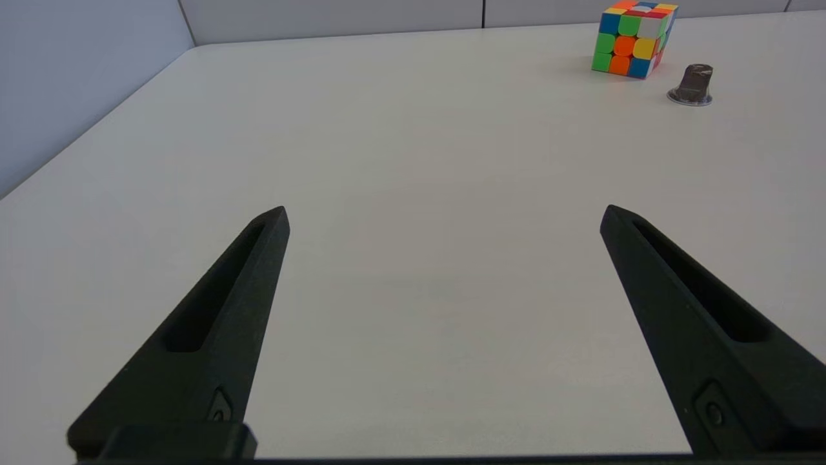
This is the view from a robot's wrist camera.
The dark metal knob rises 1.1 inches from the table.
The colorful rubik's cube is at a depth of 15.9 inches.
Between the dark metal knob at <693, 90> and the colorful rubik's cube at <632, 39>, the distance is 3.3 inches.
